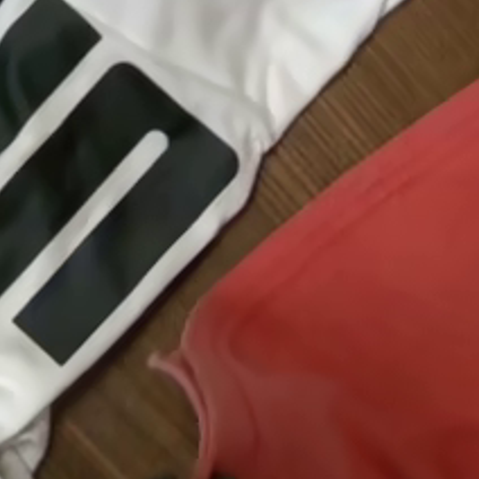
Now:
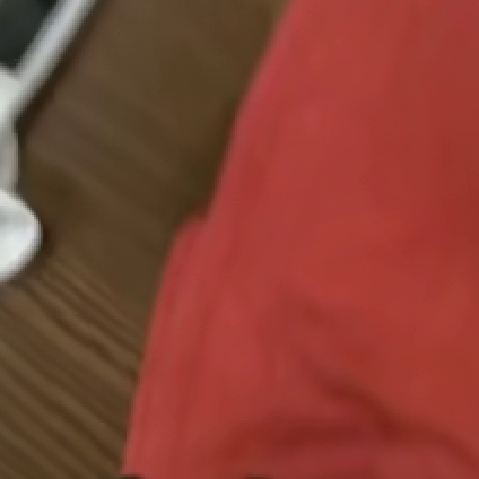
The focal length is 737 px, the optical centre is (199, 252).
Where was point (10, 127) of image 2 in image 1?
[42, 413]
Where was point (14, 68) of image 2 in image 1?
[63, 353]
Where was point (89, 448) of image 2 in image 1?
out of view
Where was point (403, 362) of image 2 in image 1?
out of view
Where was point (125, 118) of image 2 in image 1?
[177, 419]
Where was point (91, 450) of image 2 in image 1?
out of view
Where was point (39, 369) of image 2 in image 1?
out of view
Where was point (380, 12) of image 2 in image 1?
out of view
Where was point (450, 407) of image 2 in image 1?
out of view
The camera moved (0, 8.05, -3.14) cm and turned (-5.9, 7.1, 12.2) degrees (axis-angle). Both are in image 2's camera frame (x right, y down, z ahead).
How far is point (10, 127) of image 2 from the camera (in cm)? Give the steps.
Same point in image 1: (42, 413)
Lens distortion: small
Without the rotation = (42, 413) rotated by (5.9, -7.1, -12.2) degrees = (-21, 379)
Disparity in y = 379 - 127 = 252 px
Pixels from centre = 379 - 252 = 127 px
Depth = (focal length * move down - pixels from centre * move ahead) / disparity = (737 * 8.05 - 127 * (-3.14)) / 252 = (5932.85 - (-398.78)) / 252 = 6331.63 / 252 = 25.1 cm
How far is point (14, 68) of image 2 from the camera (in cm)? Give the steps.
Same point in image 1: (63, 353)
Lens distortion: small
Without the rotation = (63, 353) rotated by (5.9, -7.1, -12.2) degrees = (-14, 315)
Disparity in y = 315 - 68 = 247 px
Pixels from centre = 315 - 252 = 63 px
Depth = (focal length * move down - pixels from centre * move ahead) / disparity = (737 * 8.05 - 63 * (-3.14)) / 247 = (5932.85 - (-197.82)) / 247 = 6130.67 / 247 = 24.8 cm
